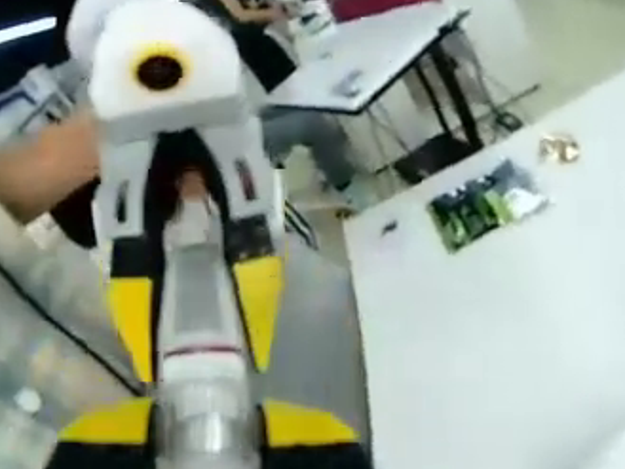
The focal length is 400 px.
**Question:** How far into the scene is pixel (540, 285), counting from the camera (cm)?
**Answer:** Pixel (540, 285) appears at a camera distance of 36 centimeters.

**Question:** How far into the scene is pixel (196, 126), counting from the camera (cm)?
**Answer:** Pixel (196, 126) appears at a camera distance of 19 centimeters.

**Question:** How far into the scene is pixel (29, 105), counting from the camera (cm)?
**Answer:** Pixel (29, 105) appears at a camera distance of 424 centimeters.

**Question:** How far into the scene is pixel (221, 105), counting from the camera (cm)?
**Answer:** Pixel (221, 105) appears at a camera distance of 18 centimeters.

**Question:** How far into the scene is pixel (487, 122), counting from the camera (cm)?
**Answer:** Pixel (487, 122) appears at a camera distance of 189 centimeters.

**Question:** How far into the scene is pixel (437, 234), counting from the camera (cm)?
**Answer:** Pixel (437, 234) appears at a camera distance of 49 centimeters.

